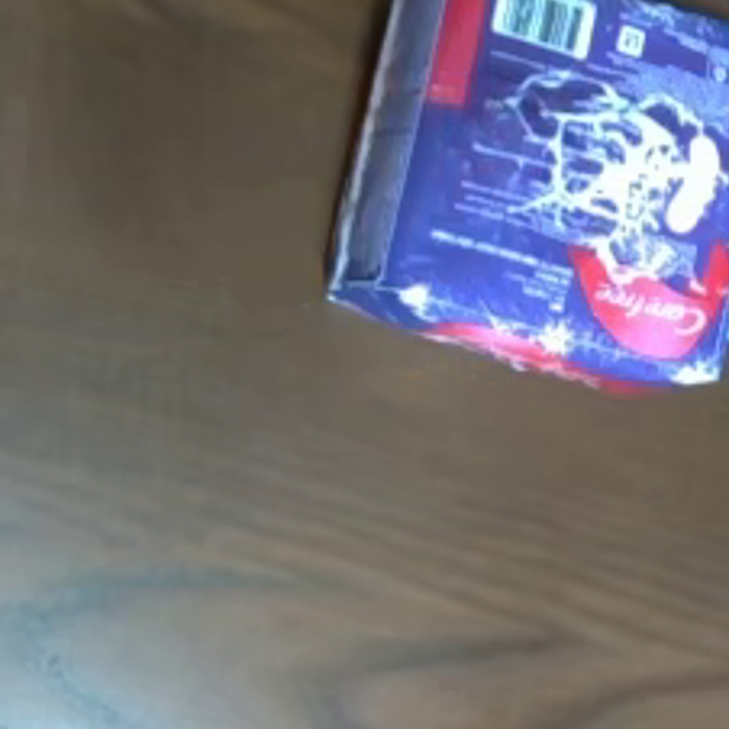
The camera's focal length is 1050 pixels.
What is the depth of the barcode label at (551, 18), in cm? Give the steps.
Actual span ≈ 3.1 cm
Opposite edges: (498, 2), (591, 30)
Apparent span = √((591 - 498)² + (30 - 2)²) = 97 px
Distance = focal length · actual span / apparent span = 1050 · 3.1 / 97 = 33.6 cm
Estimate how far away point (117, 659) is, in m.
0.376
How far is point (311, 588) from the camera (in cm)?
38.7
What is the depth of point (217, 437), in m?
0.377
